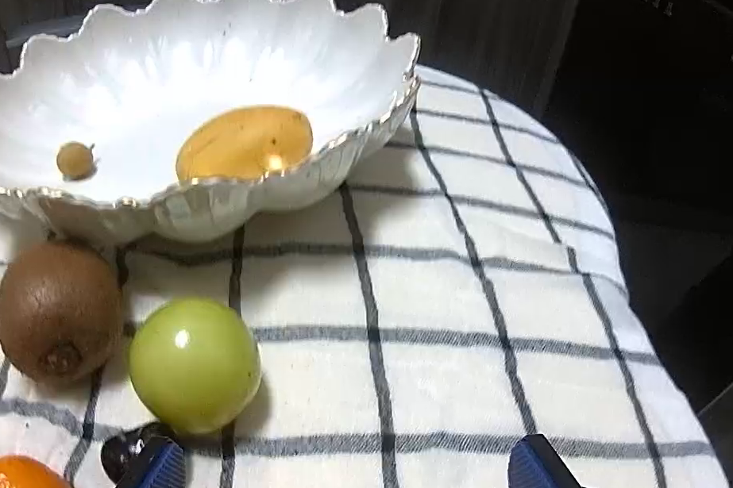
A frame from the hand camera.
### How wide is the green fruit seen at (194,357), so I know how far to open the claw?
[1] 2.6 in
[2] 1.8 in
2

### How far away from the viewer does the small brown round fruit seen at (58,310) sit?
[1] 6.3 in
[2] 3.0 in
1

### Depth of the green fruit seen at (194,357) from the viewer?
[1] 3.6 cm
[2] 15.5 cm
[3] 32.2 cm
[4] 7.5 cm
2

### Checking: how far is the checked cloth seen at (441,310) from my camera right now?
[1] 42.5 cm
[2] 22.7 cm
2

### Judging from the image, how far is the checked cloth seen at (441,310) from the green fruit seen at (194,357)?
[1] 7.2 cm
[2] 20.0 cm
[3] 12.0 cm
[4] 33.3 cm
3

